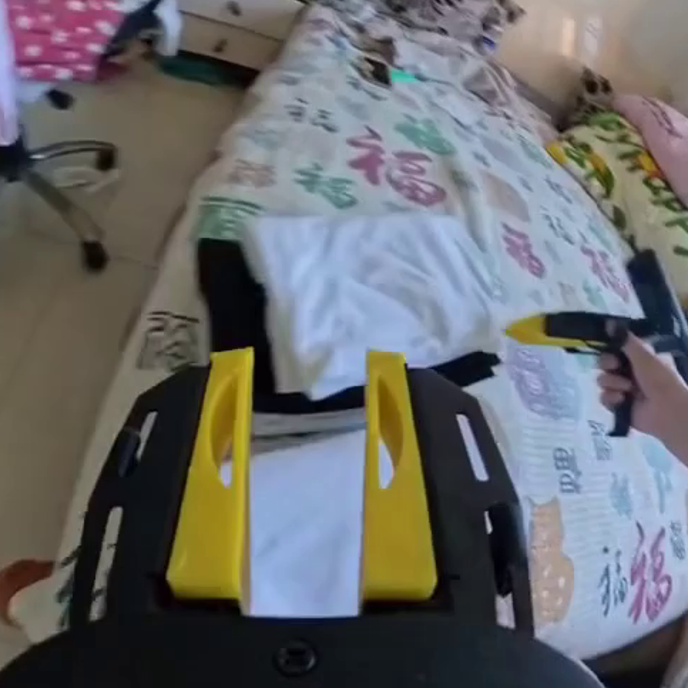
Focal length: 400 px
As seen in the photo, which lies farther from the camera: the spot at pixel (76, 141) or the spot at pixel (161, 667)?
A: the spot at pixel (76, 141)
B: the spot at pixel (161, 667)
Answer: A
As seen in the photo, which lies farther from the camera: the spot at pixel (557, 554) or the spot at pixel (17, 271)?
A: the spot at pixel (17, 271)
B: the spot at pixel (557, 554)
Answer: A
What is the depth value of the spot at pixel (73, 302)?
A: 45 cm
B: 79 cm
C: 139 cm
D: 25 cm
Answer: B
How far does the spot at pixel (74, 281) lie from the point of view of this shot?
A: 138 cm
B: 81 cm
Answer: B
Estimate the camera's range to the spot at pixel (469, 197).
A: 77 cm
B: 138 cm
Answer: A
